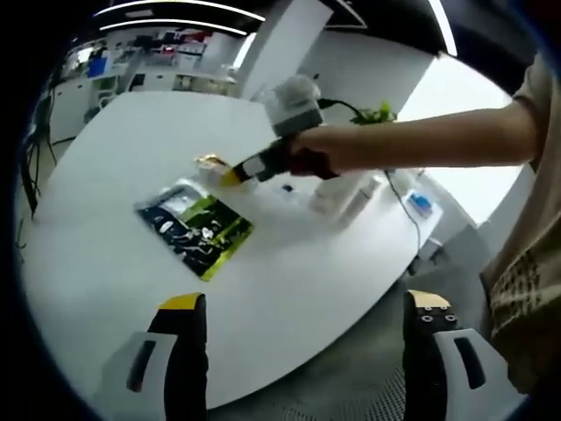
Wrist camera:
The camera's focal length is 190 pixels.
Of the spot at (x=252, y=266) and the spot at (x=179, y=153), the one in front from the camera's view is the spot at (x=252, y=266).
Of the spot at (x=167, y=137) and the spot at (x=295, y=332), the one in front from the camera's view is the spot at (x=295, y=332).
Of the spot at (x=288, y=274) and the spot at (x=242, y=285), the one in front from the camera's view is the spot at (x=242, y=285).
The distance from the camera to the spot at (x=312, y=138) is 210mm.
